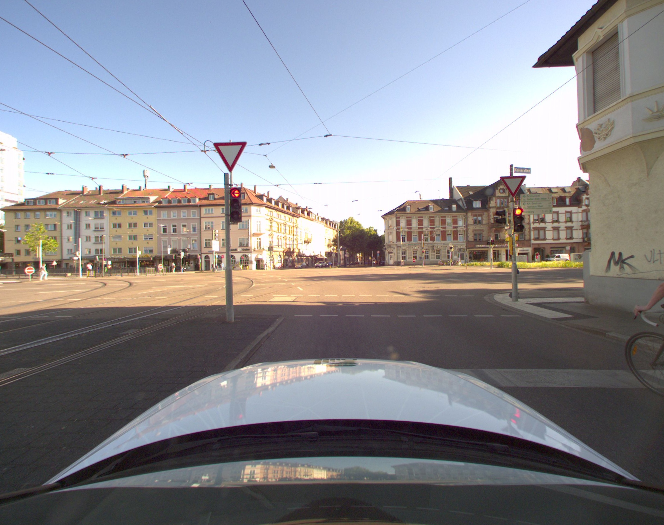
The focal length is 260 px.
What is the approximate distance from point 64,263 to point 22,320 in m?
72.8

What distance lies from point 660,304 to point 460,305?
580 centimetres

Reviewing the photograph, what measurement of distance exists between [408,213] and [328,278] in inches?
1657

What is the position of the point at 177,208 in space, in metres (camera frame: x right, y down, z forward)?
(-34.07, -11.83, 58.23)

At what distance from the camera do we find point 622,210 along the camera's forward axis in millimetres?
6662

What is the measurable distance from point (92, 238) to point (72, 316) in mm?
68921

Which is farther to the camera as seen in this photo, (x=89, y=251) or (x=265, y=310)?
(x=89, y=251)

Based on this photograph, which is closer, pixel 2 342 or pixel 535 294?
pixel 2 342

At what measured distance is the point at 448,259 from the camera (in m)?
57.6

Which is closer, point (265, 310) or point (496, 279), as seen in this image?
point (265, 310)

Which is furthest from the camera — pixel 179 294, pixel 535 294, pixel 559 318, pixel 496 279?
pixel 496 279

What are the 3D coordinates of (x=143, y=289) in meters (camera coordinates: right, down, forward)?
(-10.27, 1.47, 14.45)

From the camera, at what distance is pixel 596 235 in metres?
7.39

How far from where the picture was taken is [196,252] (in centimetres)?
5816

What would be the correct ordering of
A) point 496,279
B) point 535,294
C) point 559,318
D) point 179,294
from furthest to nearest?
point 496,279 > point 179,294 > point 535,294 > point 559,318

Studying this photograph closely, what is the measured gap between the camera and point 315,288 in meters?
13.3

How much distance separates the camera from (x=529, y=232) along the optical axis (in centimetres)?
5689

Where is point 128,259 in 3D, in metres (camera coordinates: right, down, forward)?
(-43.96, -0.65, 56.99)

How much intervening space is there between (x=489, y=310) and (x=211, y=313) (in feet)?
25.9

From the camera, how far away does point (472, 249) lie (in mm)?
57154

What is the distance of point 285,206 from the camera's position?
72.6 metres

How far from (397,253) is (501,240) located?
21665mm

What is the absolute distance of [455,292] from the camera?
1162cm
